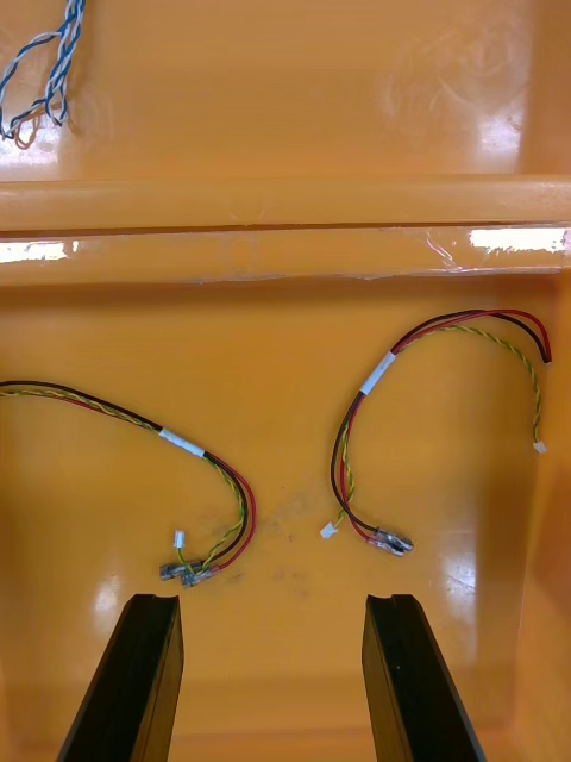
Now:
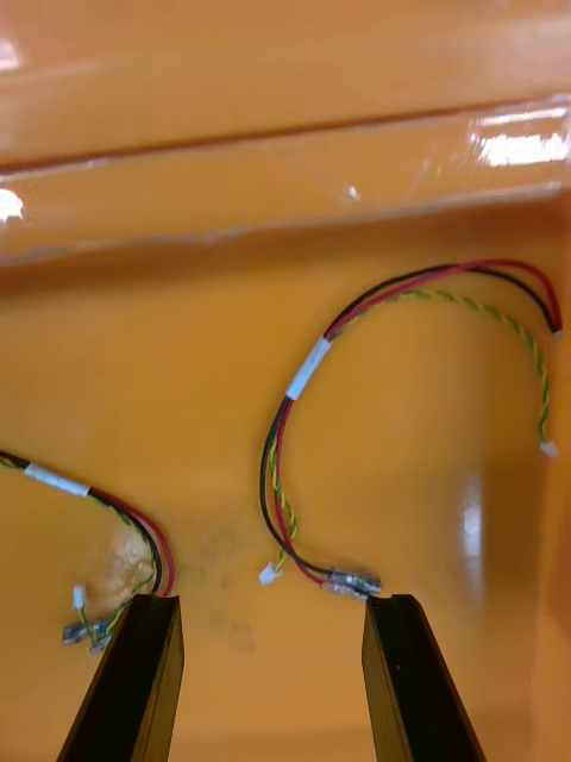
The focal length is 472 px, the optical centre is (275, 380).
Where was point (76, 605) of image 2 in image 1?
[177, 545]
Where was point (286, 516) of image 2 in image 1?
[347, 483]
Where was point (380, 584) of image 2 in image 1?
[411, 544]
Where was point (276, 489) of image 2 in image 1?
[344, 461]
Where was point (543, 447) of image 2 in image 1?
[534, 445]
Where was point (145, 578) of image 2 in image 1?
[232, 527]
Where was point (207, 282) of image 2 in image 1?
[316, 306]
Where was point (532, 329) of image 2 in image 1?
[531, 359]
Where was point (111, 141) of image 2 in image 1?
[327, 219]
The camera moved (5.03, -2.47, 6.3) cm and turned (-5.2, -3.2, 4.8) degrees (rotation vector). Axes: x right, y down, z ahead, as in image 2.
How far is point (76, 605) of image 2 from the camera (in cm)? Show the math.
Same point in image 1: (177, 545)
Lens distortion: small
Corrected for the turn = (177, 545) rotated by (5.2, 3.2, -4.8) degrees = (218, 503)
Disparity in x = 218 - 76 = 142 px
Pixels from centre = 218 - 275 = -57 px
Depth = (focal length × move right - pixels from centre × move ahead) / disparity = (472 × 5.03 - (-57) × 6.3) / 142 = (2374.16 - (-359.1)) / 142 = 2733.26 / 142 = 19.2 cm
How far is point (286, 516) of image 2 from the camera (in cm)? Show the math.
Same point in image 1: (347, 483)
Lens distortion: small
Corrected for the turn = (347, 483) rotated by (5.2, 3.2, -4.8) degrees = (380, 432)
Disparity in x = 380 - 286 = 94 px
Pixels from centre = 380 - 275 = 105 px
Depth = (focal length × move right - pixels from centre × move ahead) / disparity = (472 × 5.03 - 105 × 6.3) / 94 = (2374.16 - 661.5) / 94 = 1712.66 / 94 = 18.2 cm
